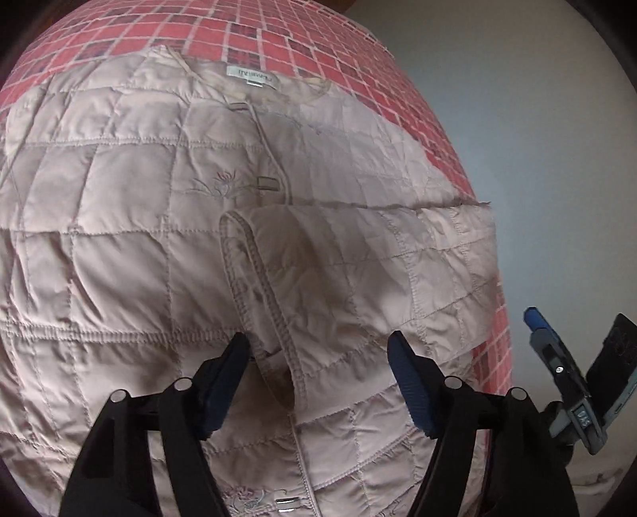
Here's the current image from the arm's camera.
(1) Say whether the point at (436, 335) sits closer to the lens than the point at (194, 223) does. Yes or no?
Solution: no
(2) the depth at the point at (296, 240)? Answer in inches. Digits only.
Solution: 5.3
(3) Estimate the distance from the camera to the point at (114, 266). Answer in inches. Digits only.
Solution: 3.4
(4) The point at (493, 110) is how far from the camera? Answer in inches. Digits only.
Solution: 26.4
